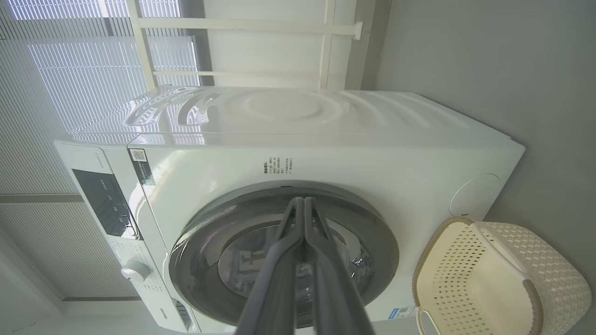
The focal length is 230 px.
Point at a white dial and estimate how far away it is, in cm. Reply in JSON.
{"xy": [135, 271], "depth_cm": 48.2}
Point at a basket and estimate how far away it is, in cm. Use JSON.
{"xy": [497, 286], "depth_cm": 48.1}
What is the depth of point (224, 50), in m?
1.108
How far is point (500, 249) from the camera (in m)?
0.354
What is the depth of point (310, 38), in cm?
110.0
